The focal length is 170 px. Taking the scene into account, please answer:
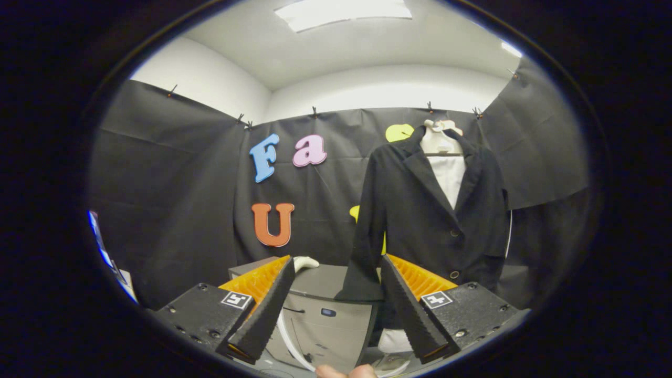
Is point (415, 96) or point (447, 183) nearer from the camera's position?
point (447, 183)

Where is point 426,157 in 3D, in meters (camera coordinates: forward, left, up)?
(0.394, -0.222, 0.102)

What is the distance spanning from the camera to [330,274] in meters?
0.551

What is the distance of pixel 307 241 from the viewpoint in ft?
2.894

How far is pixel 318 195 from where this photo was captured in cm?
90.7

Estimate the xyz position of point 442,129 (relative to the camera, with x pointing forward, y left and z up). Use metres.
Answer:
(0.439, -0.329, 0.230)

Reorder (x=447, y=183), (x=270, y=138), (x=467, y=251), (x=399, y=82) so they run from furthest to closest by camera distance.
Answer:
(x=399, y=82)
(x=270, y=138)
(x=447, y=183)
(x=467, y=251)

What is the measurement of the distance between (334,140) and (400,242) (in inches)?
30.16

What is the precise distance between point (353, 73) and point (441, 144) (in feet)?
5.082

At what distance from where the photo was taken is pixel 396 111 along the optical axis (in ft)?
3.035

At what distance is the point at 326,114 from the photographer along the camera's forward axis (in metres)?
0.977

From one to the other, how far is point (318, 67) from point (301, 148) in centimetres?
130.3

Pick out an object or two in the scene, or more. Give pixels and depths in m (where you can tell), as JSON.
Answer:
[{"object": "grey cabinet", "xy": [325, 315], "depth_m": 0.340}, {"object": "dark jacket", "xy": [430, 215], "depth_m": 0.346}, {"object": "mannequin-style hanger", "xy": [442, 137]}, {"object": "ceiling panel light", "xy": [344, 13]}]

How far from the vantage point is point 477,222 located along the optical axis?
0.314 m

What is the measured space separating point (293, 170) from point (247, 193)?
36.4cm

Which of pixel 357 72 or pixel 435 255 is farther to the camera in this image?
pixel 357 72

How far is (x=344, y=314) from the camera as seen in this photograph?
0.327 meters

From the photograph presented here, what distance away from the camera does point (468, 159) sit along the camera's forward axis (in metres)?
0.364
